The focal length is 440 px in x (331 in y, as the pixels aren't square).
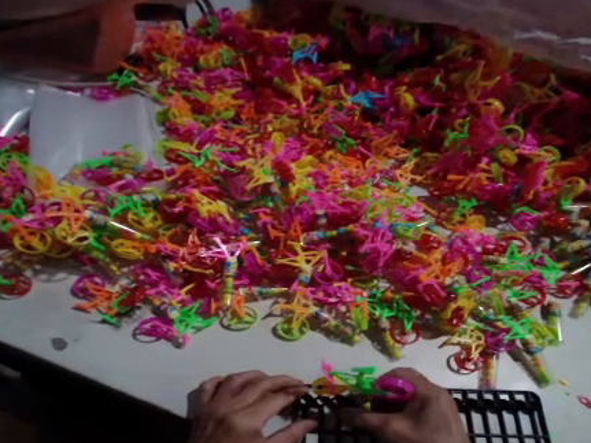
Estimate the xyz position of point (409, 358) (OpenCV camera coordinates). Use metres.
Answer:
(0.108, 0.169, 0.377)

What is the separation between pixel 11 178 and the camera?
1.589 ft

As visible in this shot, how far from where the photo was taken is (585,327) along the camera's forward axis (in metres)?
0.42

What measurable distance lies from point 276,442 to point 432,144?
19.94 inches

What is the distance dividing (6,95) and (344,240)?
0.49 meters

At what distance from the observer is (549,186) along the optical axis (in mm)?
533

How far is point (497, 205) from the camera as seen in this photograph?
1.745ft

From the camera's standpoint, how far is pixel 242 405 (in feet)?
0.94

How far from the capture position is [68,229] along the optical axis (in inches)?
15.69

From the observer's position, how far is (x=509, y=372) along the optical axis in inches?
14.43

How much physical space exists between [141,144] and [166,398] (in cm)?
40.4

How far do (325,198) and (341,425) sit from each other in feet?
0.95

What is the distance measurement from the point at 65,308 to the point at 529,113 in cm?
60.7

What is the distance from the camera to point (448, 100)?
59.3cm

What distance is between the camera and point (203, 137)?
22.47 inches

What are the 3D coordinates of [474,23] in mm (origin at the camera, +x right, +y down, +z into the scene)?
(196, -269, 573)

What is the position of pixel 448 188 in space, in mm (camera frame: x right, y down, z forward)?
(178, -44, 534)
